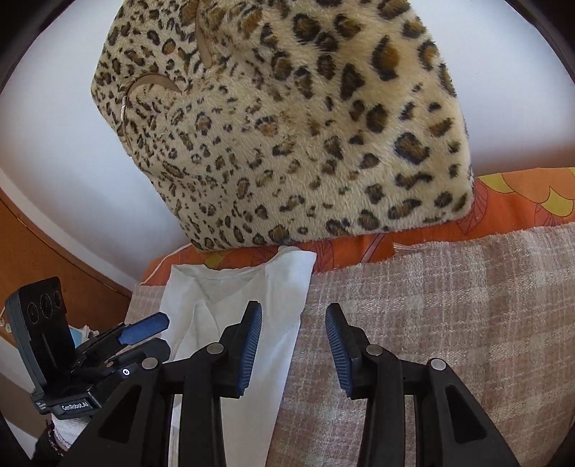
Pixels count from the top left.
Ranking the garment located at (229, 305) and the pink checked blanket located at (449, 305) by depth, the farther comes out as the garment.
Measured point to point, the garment located at (229, 305) and the pink checked blanket located at (449, 305) are twenty centimetres apart.
The camera's distance to the spot at pixel (422, 256) comes out to fourteen centimetres.
Looking through the camera, the spot at pixel (387, 237) is about sixteen centimetres away.
The spot at pixel (154, 97) appears at a camera distance of sixteen centimetres.
